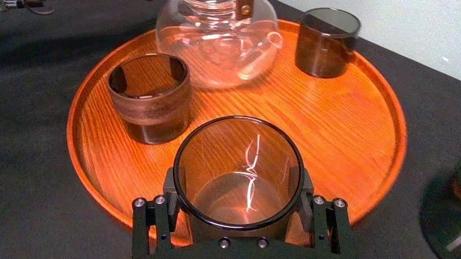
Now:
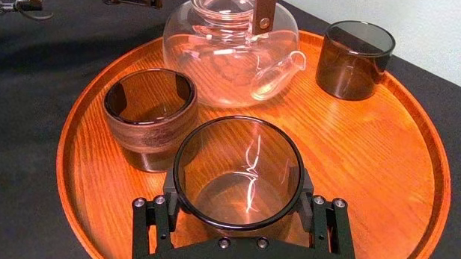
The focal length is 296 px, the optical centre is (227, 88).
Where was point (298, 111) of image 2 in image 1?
[279, 89]
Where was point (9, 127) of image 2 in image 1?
[17, 114]
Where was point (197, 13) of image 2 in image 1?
[187, 4]
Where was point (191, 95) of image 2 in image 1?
[184, 74]
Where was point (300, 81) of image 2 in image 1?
[280, 64]
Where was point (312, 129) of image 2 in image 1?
[292, 103]
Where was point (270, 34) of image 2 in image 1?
[251, 20]
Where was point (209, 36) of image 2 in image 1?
[198, 24]
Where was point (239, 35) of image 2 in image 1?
[224, 22]
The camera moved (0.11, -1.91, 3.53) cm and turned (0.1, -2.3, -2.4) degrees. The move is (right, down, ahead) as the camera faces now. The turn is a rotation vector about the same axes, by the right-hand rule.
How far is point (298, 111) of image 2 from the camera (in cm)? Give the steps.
Same point in image 1: (279, 89)
Lens distortion: small
With the camera's turn undone = (279, 89) rotated by (-0.1, 2.3, 2.4) degrees = (291, 92)
Disparity in y = 92 - 111 = -19 px
Pixels from centre = 92 - 88 = 4 px
Depth = (focal length * move down - pixels from centre * move ahead) / disparity = (296 * (-1.91) - 4 * 3.53) / (-19) = (-565.36 - 14.12) / (-19) = -579.48 / (-19) = 30.5 cm
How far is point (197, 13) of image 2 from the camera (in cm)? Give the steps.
Same point in image 1: (187, 4)
Lens distortion: small
With the camera's turn undone = (187, 4) rotated by (-0.1, 2.3, 2.4) degrees = (203, 4)
Disparity in y = 4 - 13 = -9 px, too small to triangulate
Depth by eye: about 27.6 cm
